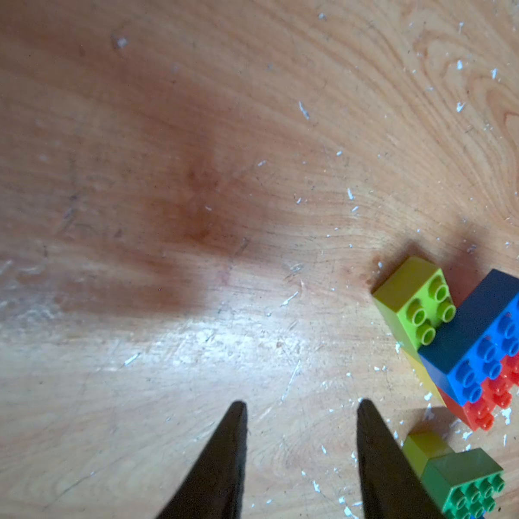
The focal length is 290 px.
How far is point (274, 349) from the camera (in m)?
0.139
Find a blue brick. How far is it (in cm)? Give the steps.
Position in the image: (474, 341)
Edge pixels: (456, 311), (505, 355)
Span in the image = sqrt((505 - 456)^2 + (355 - 311)^2) = 66 px
Real span ≈ 3.4 cm
Distance from the camera = focal length * real span / span in the image = 290 * 3.4 / 66 = 14.9 cm
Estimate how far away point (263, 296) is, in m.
0.129
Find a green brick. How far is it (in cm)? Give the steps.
Position in the image: (414, 301)
Edge pixels: (390, 277), (438, 325)
Span in the image = sqrt((438 - 390)^2 + (325 - 277)^2) = 68 px
Real span ≈ 3.5 cm
Distance from the camera = focal length * real span / span in the image = 290 * 3.5 / 68 = 14.9 cm
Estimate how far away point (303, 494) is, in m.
0.178
